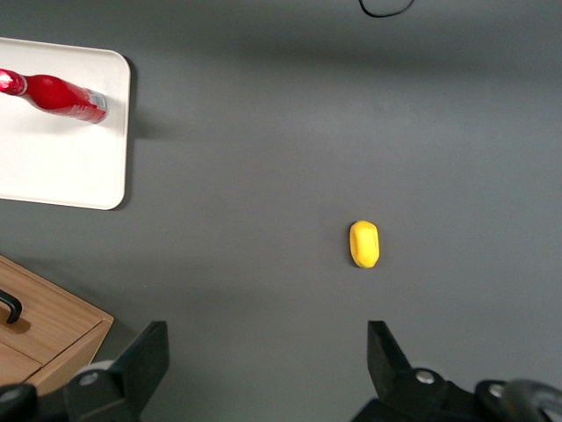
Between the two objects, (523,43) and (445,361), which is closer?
(523,43)

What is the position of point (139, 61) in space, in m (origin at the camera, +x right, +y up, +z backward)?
(-0.247, 0.253, -0.566)

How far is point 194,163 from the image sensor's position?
0.589 m

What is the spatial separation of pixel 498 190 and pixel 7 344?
0.800 m

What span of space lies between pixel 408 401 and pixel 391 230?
547 mm

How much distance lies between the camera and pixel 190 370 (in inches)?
25.16

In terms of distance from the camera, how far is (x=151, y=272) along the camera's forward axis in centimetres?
61.4

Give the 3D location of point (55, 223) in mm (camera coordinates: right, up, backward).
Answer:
(-412, -23, -601)

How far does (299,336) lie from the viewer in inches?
24.87

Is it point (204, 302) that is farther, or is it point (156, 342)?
point (204, 302)

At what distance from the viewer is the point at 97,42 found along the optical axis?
1.843 ft

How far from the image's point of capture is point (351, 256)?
612 mm

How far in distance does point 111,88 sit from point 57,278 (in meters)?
0.356

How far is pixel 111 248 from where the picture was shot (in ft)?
1.994

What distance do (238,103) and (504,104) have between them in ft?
1.508

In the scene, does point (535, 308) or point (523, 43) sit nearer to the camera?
point (523, 43)

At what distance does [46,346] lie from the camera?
0.485 meters
